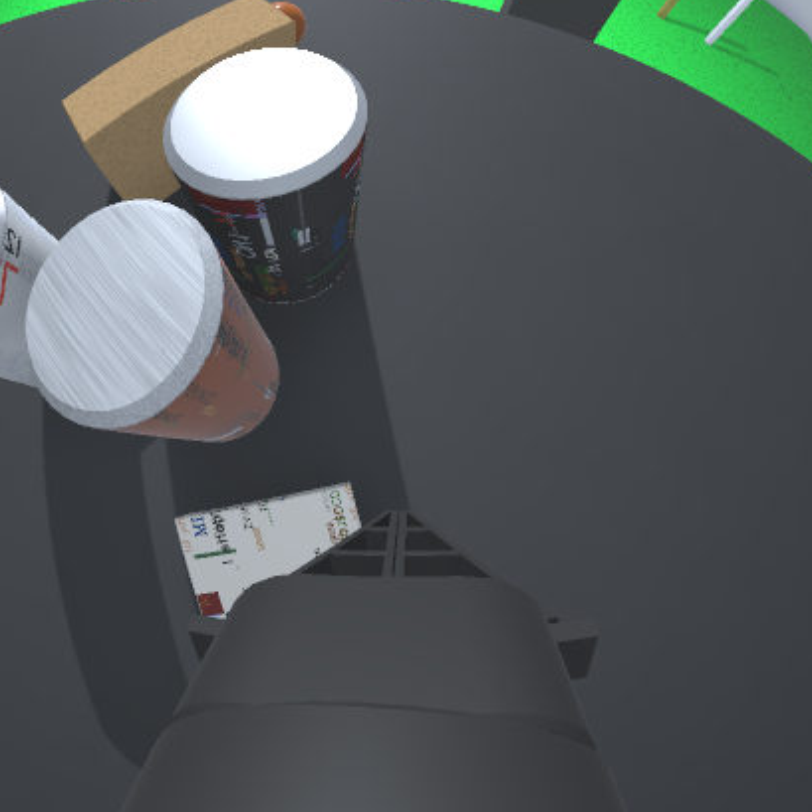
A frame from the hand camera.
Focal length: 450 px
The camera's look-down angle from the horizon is 80°.
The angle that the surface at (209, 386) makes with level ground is 90°.
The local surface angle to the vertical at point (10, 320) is 0°.
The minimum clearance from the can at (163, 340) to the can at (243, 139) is 1.2 centimeters.
